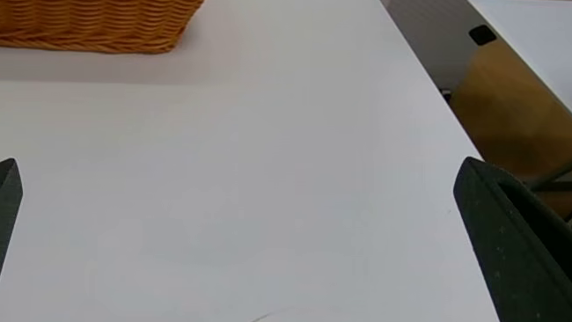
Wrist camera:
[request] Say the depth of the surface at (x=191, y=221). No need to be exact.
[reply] roughly 14 in
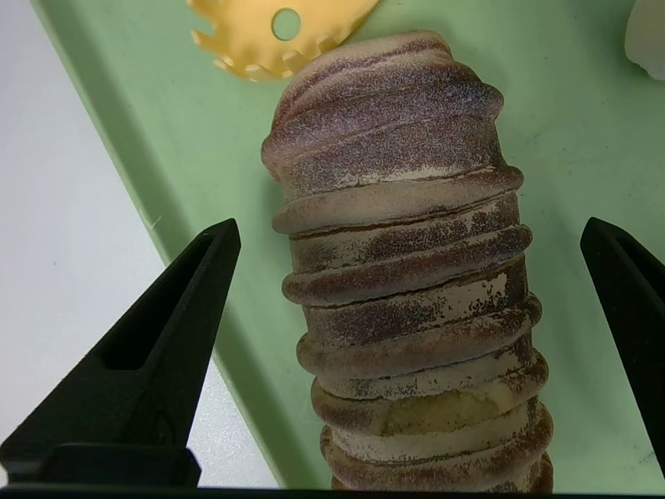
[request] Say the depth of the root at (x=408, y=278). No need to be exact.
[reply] roughly 4 in
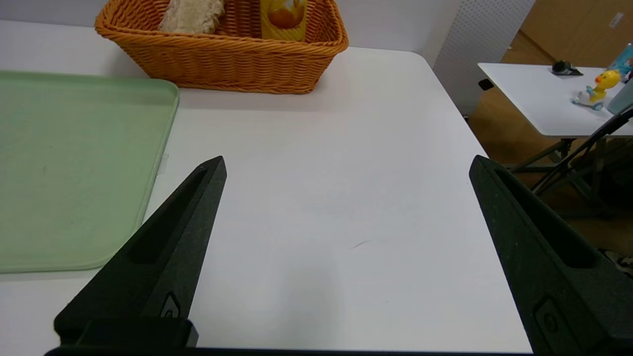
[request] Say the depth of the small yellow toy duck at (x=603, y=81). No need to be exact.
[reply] roughly 40 in
